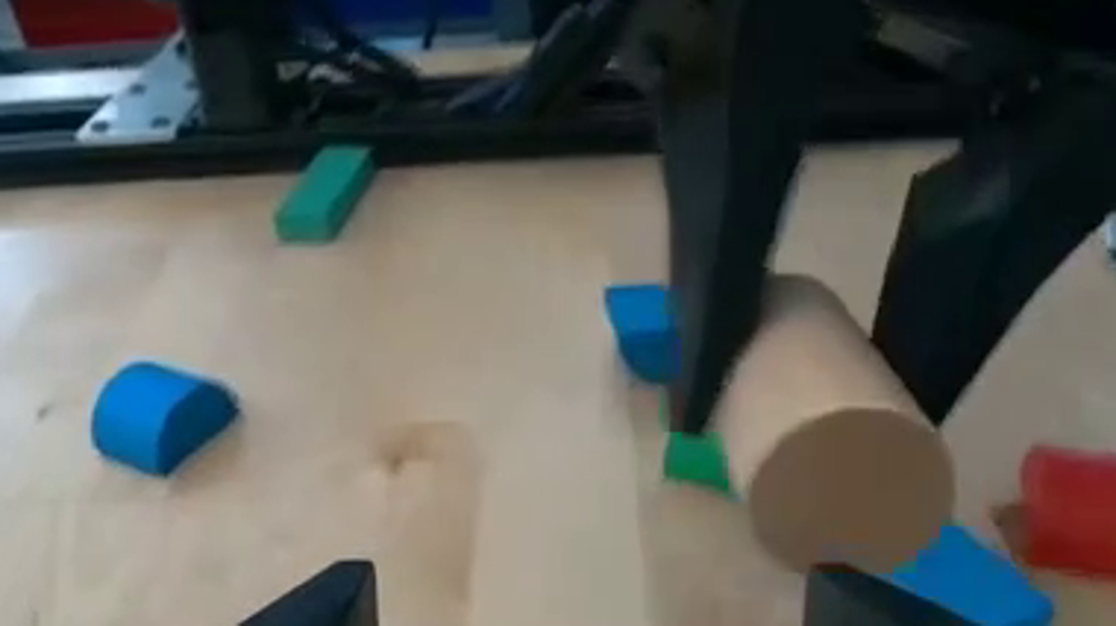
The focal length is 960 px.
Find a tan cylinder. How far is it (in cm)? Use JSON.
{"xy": [835, 454], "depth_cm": 13.2}
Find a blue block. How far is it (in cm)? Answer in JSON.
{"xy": [162, 409], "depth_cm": 28.9}
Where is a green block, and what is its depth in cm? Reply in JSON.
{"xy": [321, 204], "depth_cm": 40.8}
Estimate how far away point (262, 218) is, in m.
0.430
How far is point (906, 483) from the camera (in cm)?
13.3
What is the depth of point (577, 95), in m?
0.452
